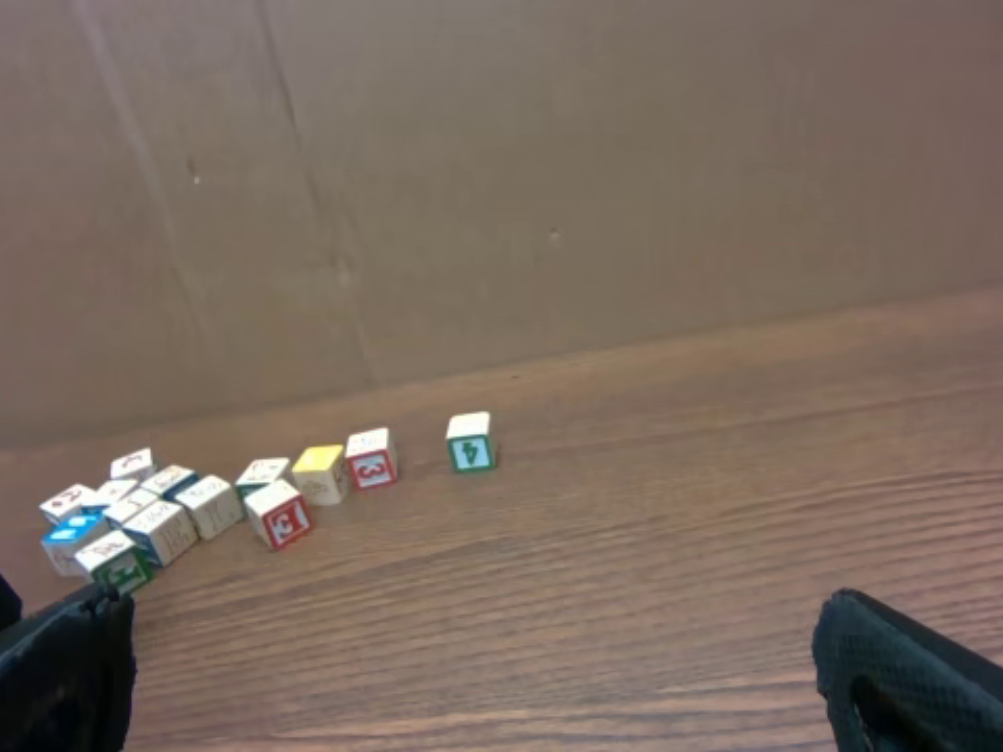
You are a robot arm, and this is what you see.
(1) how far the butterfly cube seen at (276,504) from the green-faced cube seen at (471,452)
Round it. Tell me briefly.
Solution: About 13 centimetres, straight-line.
